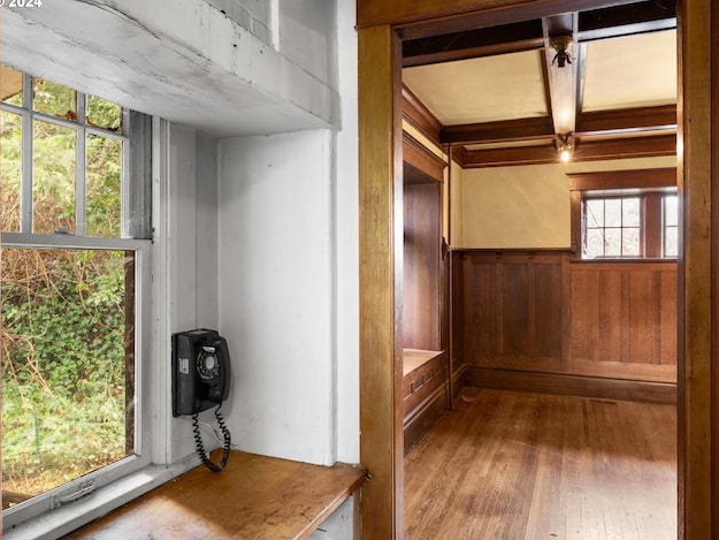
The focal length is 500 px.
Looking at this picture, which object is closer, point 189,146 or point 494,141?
point 189,146

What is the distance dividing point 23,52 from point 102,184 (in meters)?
0.52

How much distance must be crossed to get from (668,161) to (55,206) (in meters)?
5.42

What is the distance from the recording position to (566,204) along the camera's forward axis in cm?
542

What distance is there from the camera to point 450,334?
5.03m

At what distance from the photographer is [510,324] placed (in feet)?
18.5

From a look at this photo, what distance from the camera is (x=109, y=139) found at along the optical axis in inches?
61.9

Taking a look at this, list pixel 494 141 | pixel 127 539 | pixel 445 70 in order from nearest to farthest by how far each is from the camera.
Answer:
pixel 127 539
pixel 445 70
pixel 494 141

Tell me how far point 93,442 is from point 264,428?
58 cm

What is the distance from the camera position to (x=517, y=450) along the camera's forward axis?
12.5ft

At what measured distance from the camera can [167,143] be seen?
5.50 feet

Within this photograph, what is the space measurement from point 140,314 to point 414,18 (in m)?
1.32

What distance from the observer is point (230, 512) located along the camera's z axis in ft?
4.80

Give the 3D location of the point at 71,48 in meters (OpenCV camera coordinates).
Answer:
(-0.61, -0.47, 1.07)

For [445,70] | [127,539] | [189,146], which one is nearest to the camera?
[127,539]

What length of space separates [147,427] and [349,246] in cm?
91

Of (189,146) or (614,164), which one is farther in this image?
(614,164)

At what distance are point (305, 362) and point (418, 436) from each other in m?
2.57

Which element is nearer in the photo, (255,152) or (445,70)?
(255,152)

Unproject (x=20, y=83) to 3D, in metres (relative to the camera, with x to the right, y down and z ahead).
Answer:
(-0.88, -0.49, 1.31)

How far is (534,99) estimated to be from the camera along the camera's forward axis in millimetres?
3918

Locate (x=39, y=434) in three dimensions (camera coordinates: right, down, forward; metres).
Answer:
(-0.87, 0.45, 1.36)

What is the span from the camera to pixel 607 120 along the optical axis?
4.37 m
